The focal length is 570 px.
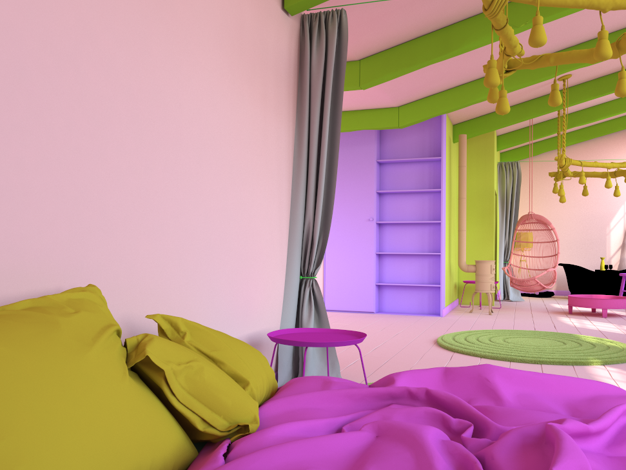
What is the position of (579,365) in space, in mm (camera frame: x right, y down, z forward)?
(2265, 1103, 4854)

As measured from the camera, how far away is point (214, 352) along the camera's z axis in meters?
2.28

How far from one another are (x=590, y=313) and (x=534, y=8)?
18.1 ft

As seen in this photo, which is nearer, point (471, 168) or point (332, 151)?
point (332, 151)

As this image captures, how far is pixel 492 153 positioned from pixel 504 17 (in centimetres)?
704

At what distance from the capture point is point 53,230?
6.80 ft

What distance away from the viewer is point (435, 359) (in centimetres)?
504

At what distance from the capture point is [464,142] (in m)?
9.07

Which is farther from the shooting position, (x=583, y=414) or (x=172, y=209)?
(x=172, y=209)

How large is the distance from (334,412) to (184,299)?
1164mm

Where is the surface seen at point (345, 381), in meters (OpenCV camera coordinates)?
(0.14, 0.63, 2.47)

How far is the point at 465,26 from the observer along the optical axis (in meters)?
5.61

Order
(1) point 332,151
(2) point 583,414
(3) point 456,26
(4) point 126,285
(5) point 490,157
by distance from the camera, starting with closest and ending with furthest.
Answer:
(2) point 583,414 → (4) point 126,285 → (1) point 332,151 → (3) point 456,26 → (5) point 490,157

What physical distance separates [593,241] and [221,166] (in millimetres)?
11557

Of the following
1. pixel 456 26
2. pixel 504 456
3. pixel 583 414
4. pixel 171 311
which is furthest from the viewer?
pixel 456 26

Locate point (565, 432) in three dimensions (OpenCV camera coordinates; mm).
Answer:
(649, 509, 1470)

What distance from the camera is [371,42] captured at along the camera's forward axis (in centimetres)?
561

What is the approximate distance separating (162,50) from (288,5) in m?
1.61

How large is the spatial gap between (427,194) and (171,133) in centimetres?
642

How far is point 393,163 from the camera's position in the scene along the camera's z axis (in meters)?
8.91

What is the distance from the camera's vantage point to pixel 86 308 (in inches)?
71.1

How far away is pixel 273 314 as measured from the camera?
392cm

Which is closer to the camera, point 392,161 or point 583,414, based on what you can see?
point 583,414
